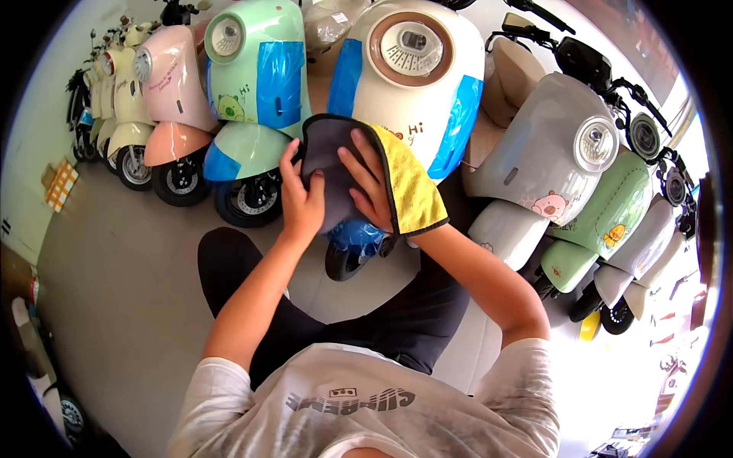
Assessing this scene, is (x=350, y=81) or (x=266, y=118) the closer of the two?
(x=350, y=81)

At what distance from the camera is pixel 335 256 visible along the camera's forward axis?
2.377 ft

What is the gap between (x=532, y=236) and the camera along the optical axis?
58.8cm

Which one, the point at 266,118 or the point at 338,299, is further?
the point at 338,299

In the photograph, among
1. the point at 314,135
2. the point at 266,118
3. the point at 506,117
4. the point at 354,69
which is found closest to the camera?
the point at 314,135

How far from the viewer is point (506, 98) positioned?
2.408ft

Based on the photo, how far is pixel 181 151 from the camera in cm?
88.4

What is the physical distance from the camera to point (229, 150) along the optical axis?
0.74 m

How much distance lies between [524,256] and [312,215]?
28.35 inches

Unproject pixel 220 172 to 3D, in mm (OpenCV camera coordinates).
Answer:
(-493, -215, 726)

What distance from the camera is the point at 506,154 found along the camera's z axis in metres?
0.55

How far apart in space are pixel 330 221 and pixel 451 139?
33.7cm

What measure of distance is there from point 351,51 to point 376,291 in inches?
34.50

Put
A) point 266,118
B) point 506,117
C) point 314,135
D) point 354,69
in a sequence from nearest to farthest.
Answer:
point 314,135
point 354,69
point 266,118
point 506,117

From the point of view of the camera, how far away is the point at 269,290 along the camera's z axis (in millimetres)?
350

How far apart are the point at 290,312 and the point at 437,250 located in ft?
1.19

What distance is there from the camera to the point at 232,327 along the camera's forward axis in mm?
317

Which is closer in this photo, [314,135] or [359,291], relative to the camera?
[314,135]

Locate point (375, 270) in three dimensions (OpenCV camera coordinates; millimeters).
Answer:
(79, 168, 1000)

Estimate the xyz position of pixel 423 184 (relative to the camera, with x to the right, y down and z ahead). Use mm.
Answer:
(93, -66, 313)

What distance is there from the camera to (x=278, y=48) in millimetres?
470

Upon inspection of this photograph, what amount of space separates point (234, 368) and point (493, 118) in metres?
1.20

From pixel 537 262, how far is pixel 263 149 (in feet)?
4.13
